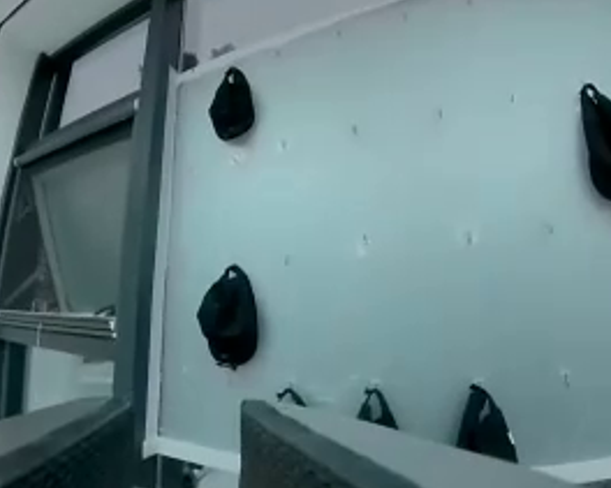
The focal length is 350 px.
Which is nearer to us in this shot, the spot at pixel (x=19, y=315) or the spot at pixel (x=302, y=329)?
spot at pixel (x=302, y=329)
How far is the spot at pixel (x=130, y=241) from me, looking through this camera in centimeters? Leave out the unit.
92.5
Tell me the distance between the camera and the spot at pixel (x=91, y=364). I need it in centimeters. Leave out the unit.
114.3
What is the distance between the camera and the spot at pixel (x=31, y=89) in centimeters? Leave out the unit.
140.1
the spot at pixel (x=70, y=292) further than 50 centimetres from cam
Yes or no?
yes
